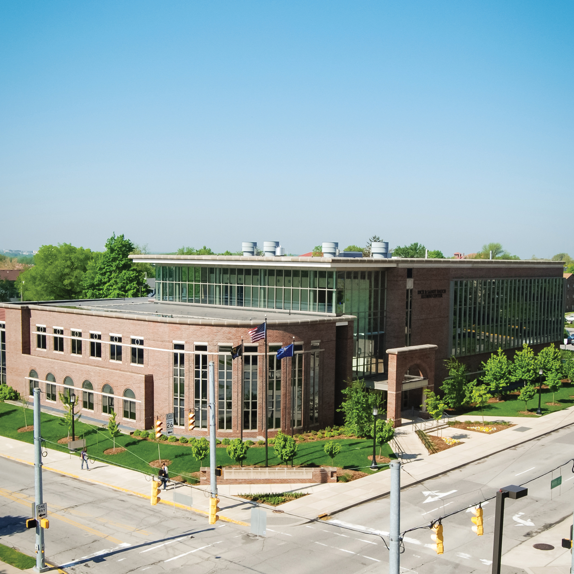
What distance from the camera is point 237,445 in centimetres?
3709

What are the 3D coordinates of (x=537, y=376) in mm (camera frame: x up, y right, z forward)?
(-8302, 23361, 60219)

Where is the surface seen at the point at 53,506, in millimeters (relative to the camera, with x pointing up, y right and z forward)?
(-11318, -12022, 33281)

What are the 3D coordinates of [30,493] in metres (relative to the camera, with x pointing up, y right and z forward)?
(-11.40, -14.20, 35.75)

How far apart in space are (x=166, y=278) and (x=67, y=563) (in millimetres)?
40192

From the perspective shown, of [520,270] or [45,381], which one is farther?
[520,270]

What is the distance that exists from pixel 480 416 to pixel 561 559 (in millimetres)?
26759

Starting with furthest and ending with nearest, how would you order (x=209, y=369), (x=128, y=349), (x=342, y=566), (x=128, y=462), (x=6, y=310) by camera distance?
(x=6, y=310)
(x=128, y=349)
(x=128, y=462)
(x=209, y=369)
(x=342, y=566)

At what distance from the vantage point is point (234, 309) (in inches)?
2255

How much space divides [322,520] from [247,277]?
29490 millimetres

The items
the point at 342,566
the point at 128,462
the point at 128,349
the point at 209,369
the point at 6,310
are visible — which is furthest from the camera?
the point at 6,310

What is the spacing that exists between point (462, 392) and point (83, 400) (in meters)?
31.2

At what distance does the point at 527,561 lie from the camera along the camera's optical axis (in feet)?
85.1

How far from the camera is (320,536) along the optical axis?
93.9 feet

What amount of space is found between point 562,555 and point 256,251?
4841cm

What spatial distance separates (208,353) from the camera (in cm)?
4494

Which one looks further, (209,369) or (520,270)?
(520,270)

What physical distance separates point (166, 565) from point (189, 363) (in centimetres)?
2093

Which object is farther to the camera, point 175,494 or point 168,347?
point 168,347

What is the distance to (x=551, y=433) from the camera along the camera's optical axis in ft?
156

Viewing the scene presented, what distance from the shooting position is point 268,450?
136 feet

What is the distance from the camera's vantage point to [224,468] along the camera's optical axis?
36594mm

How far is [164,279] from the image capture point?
64875 millimetres
